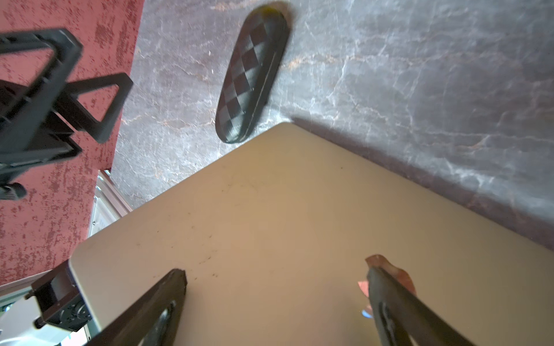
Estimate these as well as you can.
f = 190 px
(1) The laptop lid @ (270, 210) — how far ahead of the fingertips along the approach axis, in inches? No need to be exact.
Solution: 2 in
